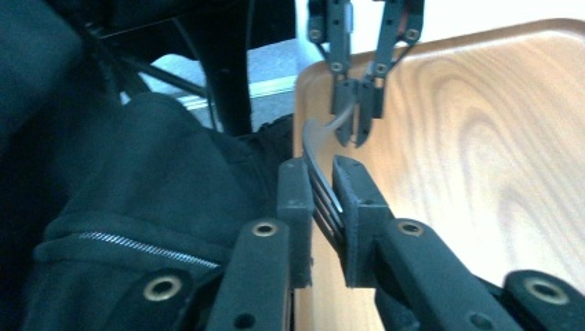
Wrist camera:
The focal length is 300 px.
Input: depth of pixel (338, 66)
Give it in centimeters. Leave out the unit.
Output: 17.3
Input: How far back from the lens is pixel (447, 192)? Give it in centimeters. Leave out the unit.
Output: 20.6
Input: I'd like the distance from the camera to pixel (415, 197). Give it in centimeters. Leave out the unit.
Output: 20.9
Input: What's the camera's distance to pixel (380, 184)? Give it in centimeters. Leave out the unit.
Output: 22.2
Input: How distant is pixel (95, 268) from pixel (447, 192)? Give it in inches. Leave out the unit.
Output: 8.7
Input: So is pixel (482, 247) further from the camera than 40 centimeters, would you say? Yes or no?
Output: no
